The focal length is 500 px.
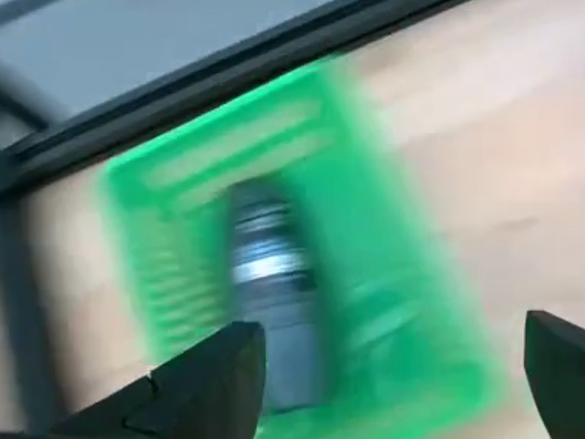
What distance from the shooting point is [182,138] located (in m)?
0.223

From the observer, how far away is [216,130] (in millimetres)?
228

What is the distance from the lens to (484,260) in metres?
0.224

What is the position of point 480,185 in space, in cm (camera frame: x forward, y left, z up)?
(23.3, -9.2, 1.6)

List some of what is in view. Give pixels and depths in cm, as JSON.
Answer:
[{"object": "green tray", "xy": [161, 253], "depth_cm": 23.4}]

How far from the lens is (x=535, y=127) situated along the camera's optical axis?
236mm

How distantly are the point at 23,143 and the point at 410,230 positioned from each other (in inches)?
8.53

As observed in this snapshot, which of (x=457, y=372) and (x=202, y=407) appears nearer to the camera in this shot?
(x=202, y=407)

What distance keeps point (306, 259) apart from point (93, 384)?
13.0cm

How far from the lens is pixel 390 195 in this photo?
9.46 inches

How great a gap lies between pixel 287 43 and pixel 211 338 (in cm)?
19.9

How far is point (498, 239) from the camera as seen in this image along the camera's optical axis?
0.225 meters

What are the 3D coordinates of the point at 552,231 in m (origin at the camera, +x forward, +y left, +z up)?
(0.220, -0.122, -0.006)

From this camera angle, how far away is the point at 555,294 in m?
0.213

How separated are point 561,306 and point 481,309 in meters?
0.036

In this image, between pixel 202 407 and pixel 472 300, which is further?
pixel 472 300

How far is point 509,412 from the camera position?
0.204 m

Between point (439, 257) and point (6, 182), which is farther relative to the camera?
point (6, 182)
